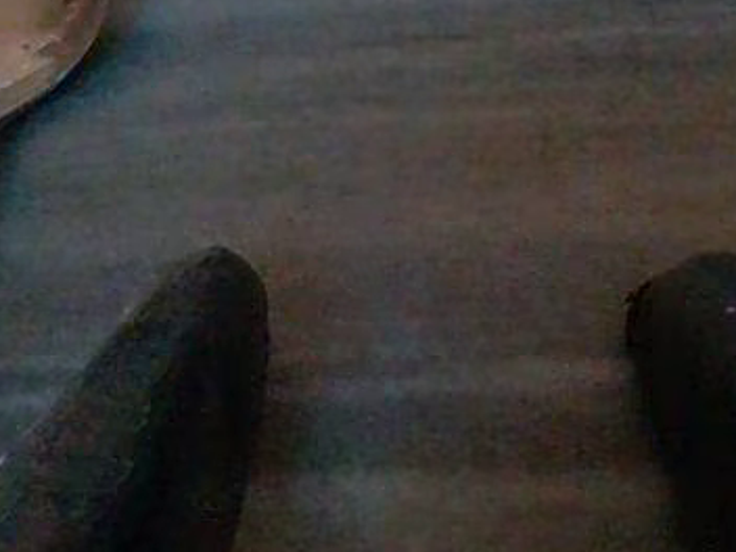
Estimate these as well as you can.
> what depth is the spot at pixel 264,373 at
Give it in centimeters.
Around 9.8cm.
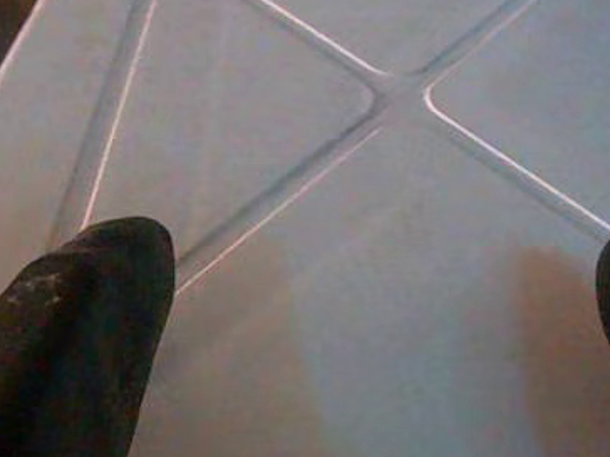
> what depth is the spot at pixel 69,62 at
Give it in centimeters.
Around 15.6cm.
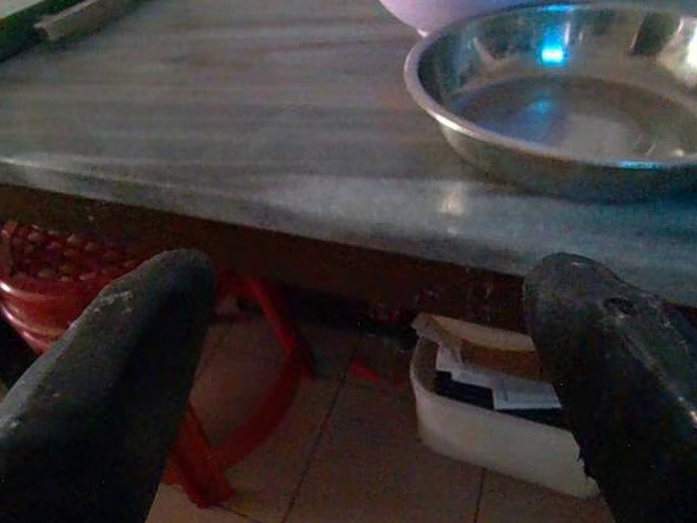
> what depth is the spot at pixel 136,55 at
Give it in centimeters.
Around 35.9cm.
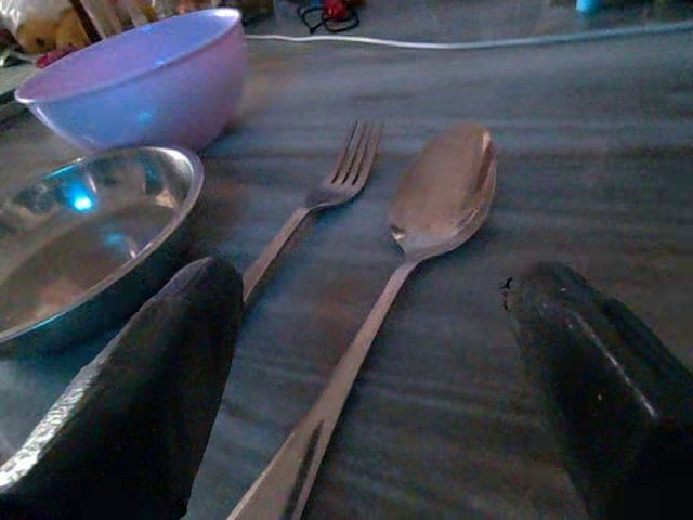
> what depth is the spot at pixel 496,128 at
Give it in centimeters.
Around 25.2cm.
